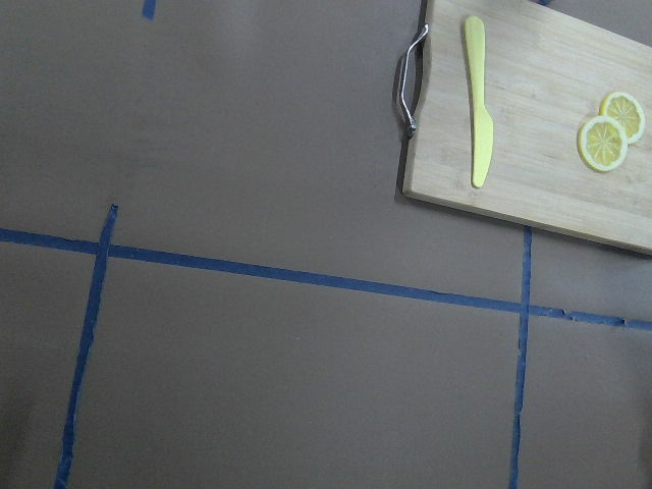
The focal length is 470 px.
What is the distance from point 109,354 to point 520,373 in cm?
37.9

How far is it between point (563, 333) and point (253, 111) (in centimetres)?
38.2

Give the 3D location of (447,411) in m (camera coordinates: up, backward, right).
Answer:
(-0.154, -0.447, 0.114)

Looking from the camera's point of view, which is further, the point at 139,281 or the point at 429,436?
the point at 429,436

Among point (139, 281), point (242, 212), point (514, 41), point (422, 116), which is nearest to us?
point (139, 281)

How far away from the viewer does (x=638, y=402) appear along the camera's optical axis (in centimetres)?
50.5

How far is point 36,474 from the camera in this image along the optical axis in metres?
0.35

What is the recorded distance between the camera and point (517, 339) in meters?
0.47

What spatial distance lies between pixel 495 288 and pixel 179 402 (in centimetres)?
31.4

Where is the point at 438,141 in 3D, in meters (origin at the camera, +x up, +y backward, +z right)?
(0.103, -0.458, 0.108)

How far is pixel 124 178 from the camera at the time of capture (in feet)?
1.29

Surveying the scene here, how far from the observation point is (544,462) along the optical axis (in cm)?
46.8

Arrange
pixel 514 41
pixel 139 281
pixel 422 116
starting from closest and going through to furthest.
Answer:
pixel 139 281
pixel 422 116
pixel 514 41

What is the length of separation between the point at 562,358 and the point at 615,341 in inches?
2.80

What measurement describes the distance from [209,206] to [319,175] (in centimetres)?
10.4

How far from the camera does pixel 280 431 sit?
405mm

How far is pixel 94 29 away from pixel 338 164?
23.9cm

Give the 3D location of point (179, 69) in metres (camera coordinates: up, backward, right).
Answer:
(0.156, -0.415, -0.129)

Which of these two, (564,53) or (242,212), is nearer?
(242,212)

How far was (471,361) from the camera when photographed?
0.46m

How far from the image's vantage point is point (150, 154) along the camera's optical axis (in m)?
0.40

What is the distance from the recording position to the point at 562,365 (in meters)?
0.48
